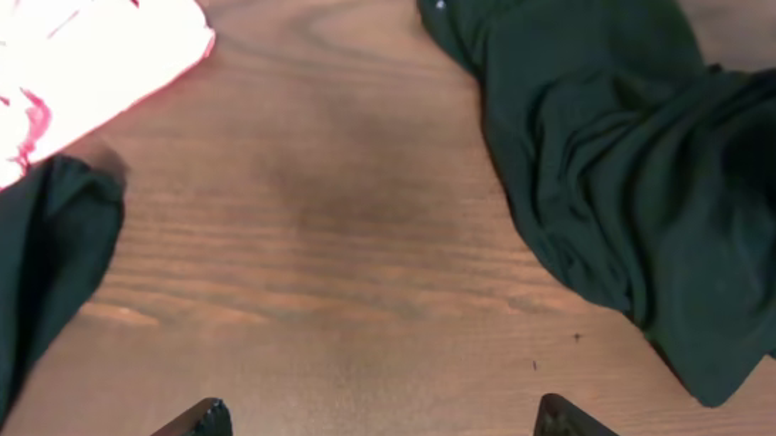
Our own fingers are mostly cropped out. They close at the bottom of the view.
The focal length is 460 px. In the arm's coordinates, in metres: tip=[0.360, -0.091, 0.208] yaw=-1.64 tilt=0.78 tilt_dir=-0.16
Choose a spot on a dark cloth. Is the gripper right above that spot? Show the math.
Dark cloth: at (4, 289)
Where the gripper would land: (337, 412)
Offset right in the picture: about -0.186 m
Offset up in the picture: about 0.061 m
Picture right, in the arm's axes = (cos(yaw), sin(yaw)) = (cos(-1.64), sin(-1.64)) = (-0.069, -0.998)
Picture up, in the arm's axes = (-sin(yaw), cos(yaw)) = (0.998, -0.069)
Move = offset right * picture right + offset up * picture up = -0.186 * (-0.069, -0.998) + 0.061 * (0.998, -0.069) = (0.074, 0.181) m
Goal = tip + move = (0.360, -0.091) + (0.074, 0.181) = (0.434, 0.090) m
Distance to move = sqrt(0.074^2 + 0.181^2) = 0.196 m
Lined up (within 0.02 m)? 0.196 >= 0.02, so no
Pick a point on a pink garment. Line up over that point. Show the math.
Pink garment: at (36, 66)
Where the gripper would land: (337, 412)
Offset right in the picture: about -0.239 m
Offset up in the picture: about 0.245 m
Picture right, in the arm's axes = (cos(yaw), sin(yaw)) = (cos(-1.64), sin(-1.64)) = (-0.069, -0.998)
Picture up, in the arm's axes = (-sin(yaw), cos(yaw)) = (0.998, -0.069)
Move = offset right * picture right + offset up * picture up = -0.239 * (-0.069, -0.998) + 0.245 * (0.998, -0.069) = (0.261, 0.222) m
Goal = tip + move = (0.360, -0.091) + (0.261, 0.222) = (0.621, 0.131) m
Distance to move = sqrt(0.261^2 + 0.222^2) = 0.343 m
Lined up before moving (within 0.02 m)? 0.343 >= 0.02, so no
